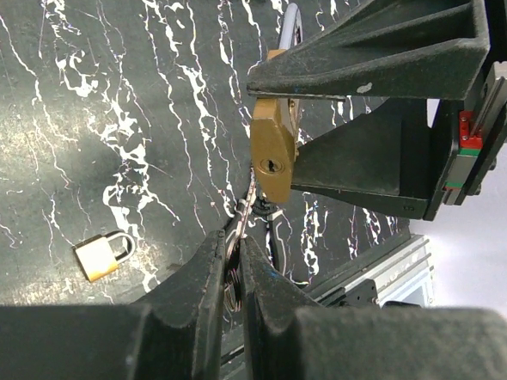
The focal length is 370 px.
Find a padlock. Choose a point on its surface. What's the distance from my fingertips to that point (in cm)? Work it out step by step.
Where the fingertips would meet: at (231, 243), depth ~ 14.9 cm
Padlock: at (98, 259), depth ~ 36.7 cm
Forward = object depth - fingertip depth = 36.7 - 14.9 = 21.8 cm
Right of the fingertips ~ -13.5 cm
Down from the fingertips ~ 4.2 cm
Straight-line distance = sqrt(forward**2 + right**2 + down**2) = sqrt(21.8**2 + (-13.5)**2 + 4.2**2) = 26.0 cm
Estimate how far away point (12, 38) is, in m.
0.334
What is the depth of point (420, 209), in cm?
18.2
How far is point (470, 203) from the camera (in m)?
0.644
